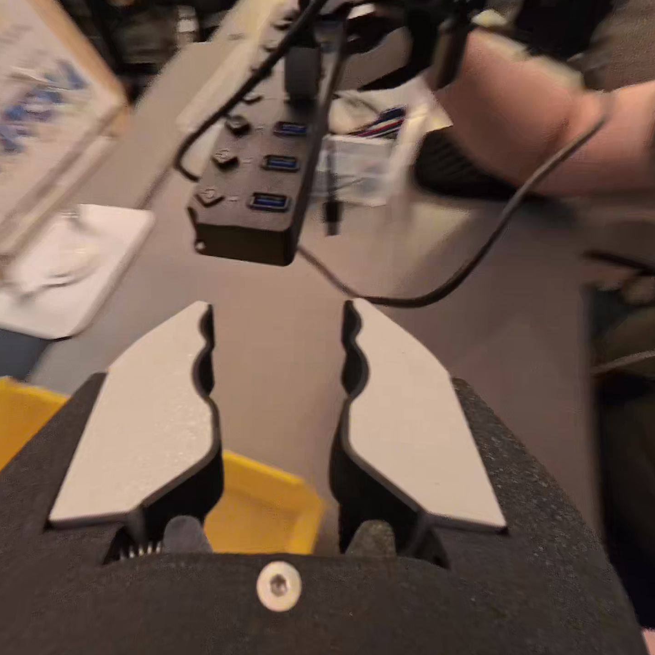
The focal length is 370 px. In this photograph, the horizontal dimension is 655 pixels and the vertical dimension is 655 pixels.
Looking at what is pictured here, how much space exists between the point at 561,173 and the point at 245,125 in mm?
393

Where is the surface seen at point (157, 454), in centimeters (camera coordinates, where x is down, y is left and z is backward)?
(2.4, 3.3, -6.8)

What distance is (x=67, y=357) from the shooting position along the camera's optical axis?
1.343 feet

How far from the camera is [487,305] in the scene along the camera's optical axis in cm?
42.6

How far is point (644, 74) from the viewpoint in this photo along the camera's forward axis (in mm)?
1783

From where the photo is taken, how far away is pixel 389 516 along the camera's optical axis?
2.67 inches

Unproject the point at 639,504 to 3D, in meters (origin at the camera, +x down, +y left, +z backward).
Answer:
(0.161, -0.280, -0.374)

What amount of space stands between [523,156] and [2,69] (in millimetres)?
538

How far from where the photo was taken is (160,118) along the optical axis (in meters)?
0.665

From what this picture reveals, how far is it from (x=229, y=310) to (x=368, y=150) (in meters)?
0.246

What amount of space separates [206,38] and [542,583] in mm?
1465

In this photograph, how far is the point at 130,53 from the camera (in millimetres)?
2391

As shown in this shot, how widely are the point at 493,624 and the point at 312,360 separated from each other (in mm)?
353

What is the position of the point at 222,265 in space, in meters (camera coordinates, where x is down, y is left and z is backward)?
(-0.082, 0.141, -0.473)

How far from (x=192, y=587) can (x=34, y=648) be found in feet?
0.060

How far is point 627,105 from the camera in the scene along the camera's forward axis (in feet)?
1.261

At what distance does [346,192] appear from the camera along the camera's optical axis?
19.97 inches

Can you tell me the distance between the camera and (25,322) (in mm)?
432
